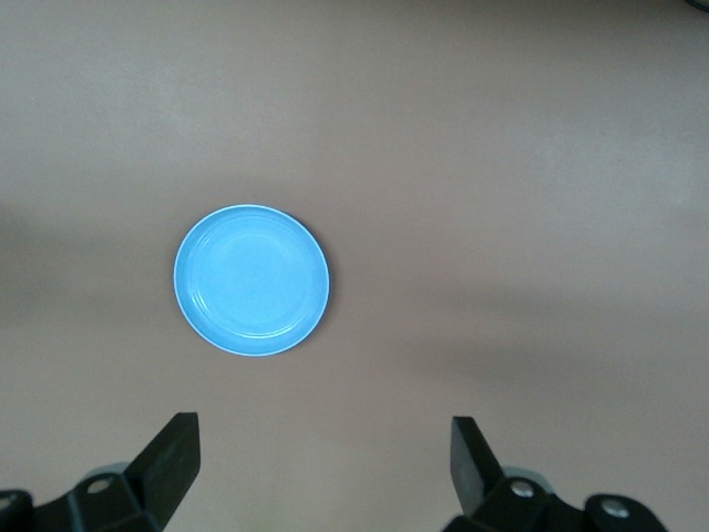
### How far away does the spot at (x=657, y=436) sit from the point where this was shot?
Approx. 0.602m

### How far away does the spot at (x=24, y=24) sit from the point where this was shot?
Approx. 0.506m

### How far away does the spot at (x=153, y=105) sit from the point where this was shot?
Approx. 0.524m

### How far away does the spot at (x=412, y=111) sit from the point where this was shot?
Approx. 0.523m

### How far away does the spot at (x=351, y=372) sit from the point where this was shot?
Approx. 0.586m

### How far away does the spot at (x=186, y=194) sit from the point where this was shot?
Approx. 0.544m

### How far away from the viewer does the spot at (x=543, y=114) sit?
Approx. 0.524m

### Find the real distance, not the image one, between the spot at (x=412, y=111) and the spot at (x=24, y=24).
Approx. 0.473m

